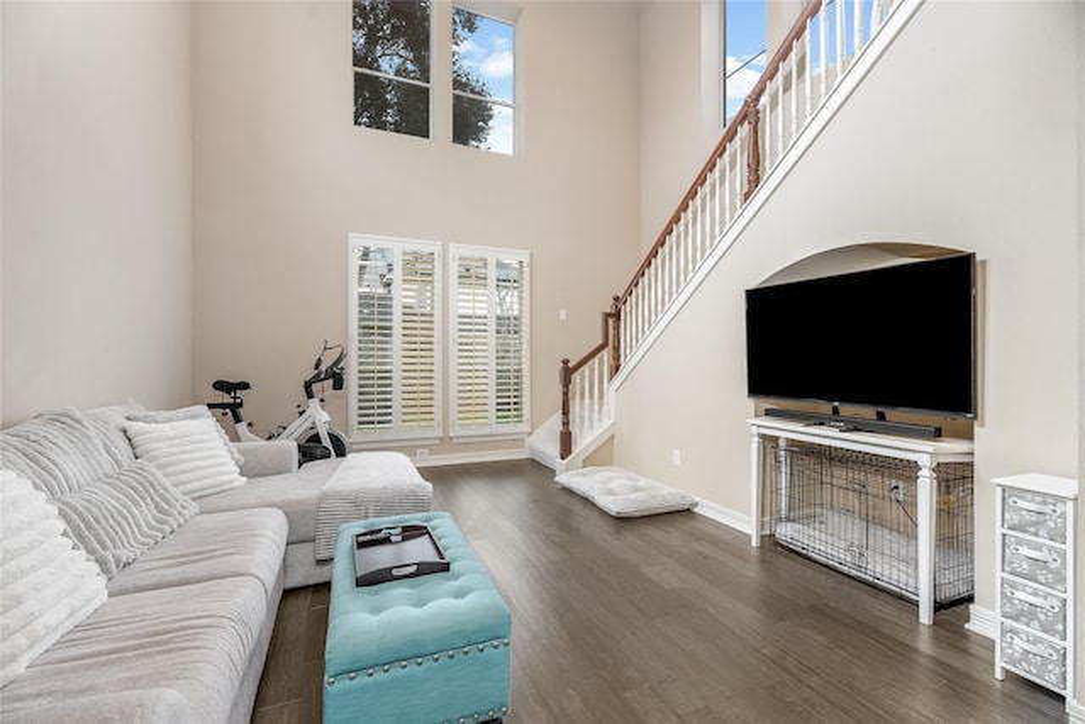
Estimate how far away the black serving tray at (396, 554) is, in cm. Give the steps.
Endpoints: (354, 578), (449, 560)
Physical size ≈ 37.2 cm
Size in the image = √((449 − 354)² + (578 − 560)²) = 97 px
Focal length ≈ 500 px
Distance = focal length × physical size / size in the image = 500 × 37.2 / 97 = 191.8 cm
